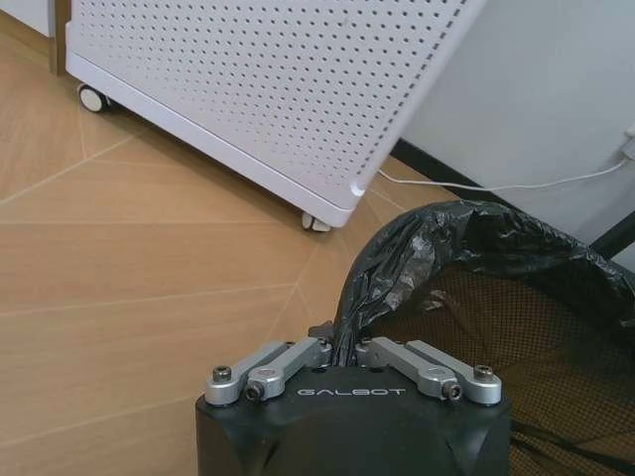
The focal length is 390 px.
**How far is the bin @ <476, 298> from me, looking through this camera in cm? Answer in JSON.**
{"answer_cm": 27.3}

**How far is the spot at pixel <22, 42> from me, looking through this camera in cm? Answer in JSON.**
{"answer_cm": 73.8}

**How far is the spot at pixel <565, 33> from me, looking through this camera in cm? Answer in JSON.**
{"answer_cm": 85.4}

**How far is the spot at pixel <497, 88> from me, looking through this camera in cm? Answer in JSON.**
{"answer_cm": 95.5}

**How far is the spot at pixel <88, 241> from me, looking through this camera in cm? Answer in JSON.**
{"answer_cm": 53.4}

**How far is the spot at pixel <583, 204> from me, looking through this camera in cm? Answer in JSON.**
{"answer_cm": 103.6}

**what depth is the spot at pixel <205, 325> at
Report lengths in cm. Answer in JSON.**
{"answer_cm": 52.2}

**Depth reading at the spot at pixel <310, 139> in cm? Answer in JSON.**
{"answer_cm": 60.6}

